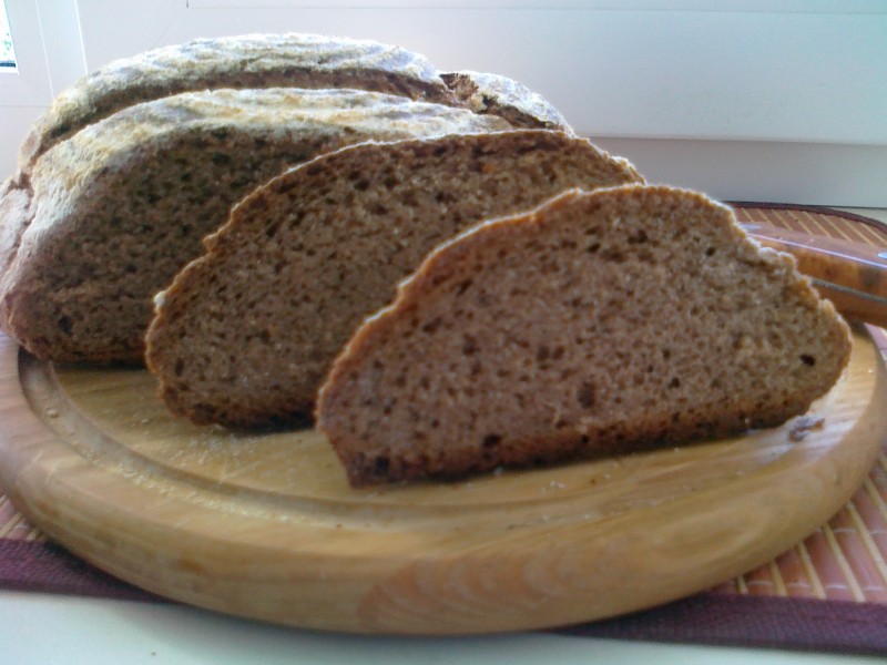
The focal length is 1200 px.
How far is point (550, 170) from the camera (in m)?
0.348
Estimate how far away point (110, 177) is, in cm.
35.7
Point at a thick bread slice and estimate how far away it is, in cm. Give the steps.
Pixel: (579, 341)
Endpoints: (322, 390), (827, 302)
Apparent span = √((827 - 322)² + (390 - 302)²) = 513 px
Actual span ≈ 13.5 cm
Distance from the camera = focal length × actual span / apparent span = 1200 × 13.5 / 513 = 31.6 cm
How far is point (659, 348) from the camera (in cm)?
32.2
